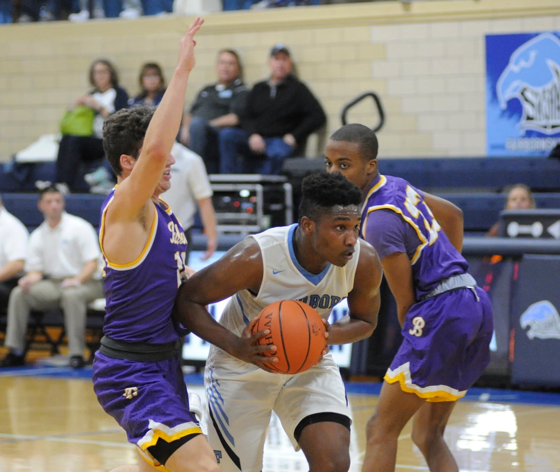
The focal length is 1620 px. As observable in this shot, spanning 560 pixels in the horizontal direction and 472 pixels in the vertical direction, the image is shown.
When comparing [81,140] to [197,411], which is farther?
[81,140]

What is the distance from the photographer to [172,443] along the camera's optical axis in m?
5.72

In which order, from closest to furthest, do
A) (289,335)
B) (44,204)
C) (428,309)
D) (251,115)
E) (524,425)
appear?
(289,335) → (428,309) → (524,425) → (44,204) → (251,115)

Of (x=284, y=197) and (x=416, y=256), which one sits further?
(x=284, y=197)

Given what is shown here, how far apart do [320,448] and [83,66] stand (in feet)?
60.9

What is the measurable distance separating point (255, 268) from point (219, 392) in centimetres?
65

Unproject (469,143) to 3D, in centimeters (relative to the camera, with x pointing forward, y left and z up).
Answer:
(2044, -239, 116)

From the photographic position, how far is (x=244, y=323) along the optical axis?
21.9ft

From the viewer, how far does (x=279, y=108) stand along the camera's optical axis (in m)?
20.0

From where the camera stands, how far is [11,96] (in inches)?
976

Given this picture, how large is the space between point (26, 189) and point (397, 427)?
52.6 feet

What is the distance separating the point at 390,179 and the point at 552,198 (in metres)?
10.4

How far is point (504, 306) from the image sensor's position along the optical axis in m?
13.4

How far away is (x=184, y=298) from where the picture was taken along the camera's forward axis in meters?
6.16

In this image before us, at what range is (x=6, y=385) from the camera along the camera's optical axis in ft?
47.8

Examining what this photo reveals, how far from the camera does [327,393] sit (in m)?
6.50

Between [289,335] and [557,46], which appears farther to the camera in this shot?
[557,46]

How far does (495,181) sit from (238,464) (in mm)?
12569

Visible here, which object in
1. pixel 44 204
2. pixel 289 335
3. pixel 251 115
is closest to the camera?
pixel 289 335

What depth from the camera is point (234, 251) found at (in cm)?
626

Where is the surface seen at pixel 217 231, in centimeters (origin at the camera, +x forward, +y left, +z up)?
(1810, 69, 5)

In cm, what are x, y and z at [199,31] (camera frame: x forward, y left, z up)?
(2237, 112, 281)

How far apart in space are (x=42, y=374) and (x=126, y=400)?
9857 mm
